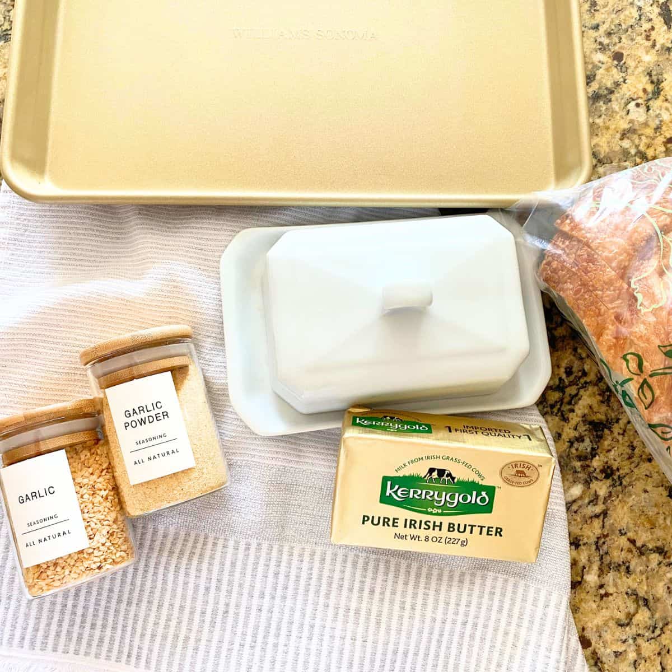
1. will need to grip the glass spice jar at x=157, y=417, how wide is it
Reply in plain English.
The breadth of the glass spice jar at x=157, y=417 is about 2.1 in.
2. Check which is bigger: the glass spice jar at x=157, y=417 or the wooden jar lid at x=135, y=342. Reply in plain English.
Size-wise, of the glass spice jar at x=157, y=417 and the wooden jar lid at x=135, y=342, the bigger one is the glass spice jar.
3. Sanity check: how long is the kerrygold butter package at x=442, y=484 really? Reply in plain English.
The overall length of the kerrygold butter package at x=442, y=484 works out to 4.2 in.
